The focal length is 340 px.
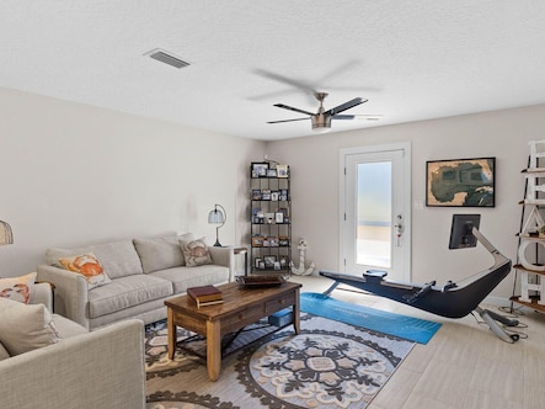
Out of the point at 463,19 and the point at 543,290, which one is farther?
the point at 543,290

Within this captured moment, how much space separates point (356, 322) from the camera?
12.5 ft

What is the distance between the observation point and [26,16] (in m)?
2.02

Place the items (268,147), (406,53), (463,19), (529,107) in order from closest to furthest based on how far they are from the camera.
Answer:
(463,19), (406,53), (529,107), (268,147)

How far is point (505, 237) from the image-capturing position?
439cm

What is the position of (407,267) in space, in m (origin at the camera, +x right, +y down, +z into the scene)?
(1.99, 0.93, 5.08)

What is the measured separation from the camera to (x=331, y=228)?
19.3ft

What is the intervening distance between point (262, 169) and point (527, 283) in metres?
4.06

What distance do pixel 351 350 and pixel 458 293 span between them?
1.25 meters

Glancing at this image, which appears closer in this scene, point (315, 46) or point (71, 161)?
point (315, 46)

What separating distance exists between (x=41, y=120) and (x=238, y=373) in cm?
333

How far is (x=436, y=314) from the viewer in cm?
369

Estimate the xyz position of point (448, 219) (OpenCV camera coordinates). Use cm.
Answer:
(242, 21, 477)

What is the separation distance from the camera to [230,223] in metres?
5.98

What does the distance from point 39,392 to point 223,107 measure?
11.0 ft

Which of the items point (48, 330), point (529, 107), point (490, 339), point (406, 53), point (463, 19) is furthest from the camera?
point (529, 107)

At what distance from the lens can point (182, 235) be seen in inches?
192

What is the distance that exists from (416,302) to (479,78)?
88.9 inches

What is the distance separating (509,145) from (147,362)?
15.7 ft

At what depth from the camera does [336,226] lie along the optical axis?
583 centimetres

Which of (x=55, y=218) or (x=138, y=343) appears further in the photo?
(x=55, y=218)

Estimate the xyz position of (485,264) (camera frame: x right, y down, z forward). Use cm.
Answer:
(277, 78, 452)

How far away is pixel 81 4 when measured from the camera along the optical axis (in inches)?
75.0
